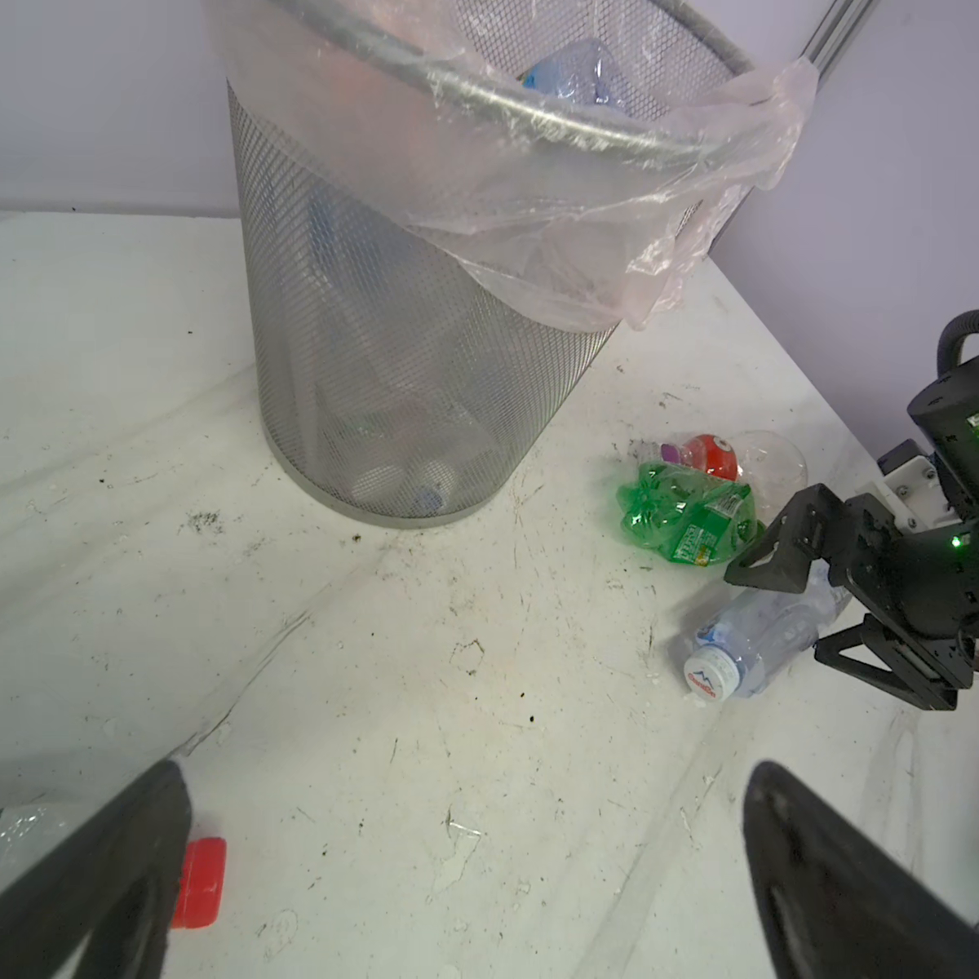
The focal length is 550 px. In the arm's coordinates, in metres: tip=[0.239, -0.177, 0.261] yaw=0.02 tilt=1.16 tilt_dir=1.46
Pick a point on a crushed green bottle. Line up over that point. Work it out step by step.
Crushed green bottle: pixel (690, 518)
Going straight down, the gripper lands at: (325, 899)
Offset right in the picture ≈ 0.249 m
Offset up in the picture ≈ 0.233 m
Picture right, in the arm's axes = (cos(yaw), sin(yaw)) = (cos(0.02), sin(0.02)) = (1.000, 0.020)
Picture up, in the arm's axes = (-sin(yaw), cos(yaw)) = (-0.020, 1.000)
Move = offset right × picture right + offset up × picture up = 0.249 × (1.000, 0.020) + 0.233 × (-0.020, 1.000) = (0.244, 0.238) m
Goal = tip + move = (0.239, -0.177) + (0.244, 0.238) = (0.483, 0.061) m
Length of the move = √(0.244² + 0.238²) = 0.341 m
Already lined up (within 0.02 m)? 0.341 ≥ 0.02, so no
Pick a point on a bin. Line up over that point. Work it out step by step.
Bin: pixel (380, 385)
Going straight down, the gripper lands at: (325, 899)
Offset right in the picture ≈ -0.016 m (measured in the arm's xy plane; from this camera angle, the point appears right of the landing spot)
Offset up in the picture ≈ 0.201 m
Picture right, in the arm's axes = (cos(yaw), sin(yaw)) = (cos(0.02), sin(0.02)) = (1.000, 0.020)
Picture up, in the arm's axes = (-sin(yaw), cos(yaw)) = (-0.020, 1.000)
Move = offset right × picture right + offset up × picture up = -0.016 × (1.000, 0.020) + 0.201 × (-0.020, 1.000) = (-0.020, 0.201) m
Goal = tip + move = (0.239, -0.177) + (-0.020, 0.201) = (0.219, 0.024) m
Length of the move = √((-0.020)² + 0.201²) = 0.202 m
Already lined up (within 0.02 m)? 0.202 ≥ 0.02, so no
